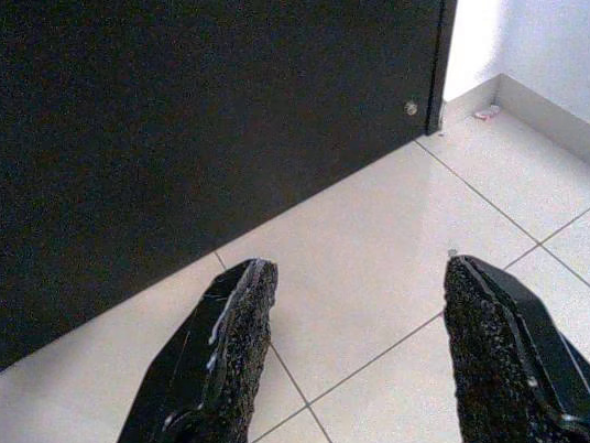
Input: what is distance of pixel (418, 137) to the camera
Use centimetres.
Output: around 118.3 centimetres
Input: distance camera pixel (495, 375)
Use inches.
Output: around 3.0 inches
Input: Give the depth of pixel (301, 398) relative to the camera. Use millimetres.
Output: around 842 millimetres
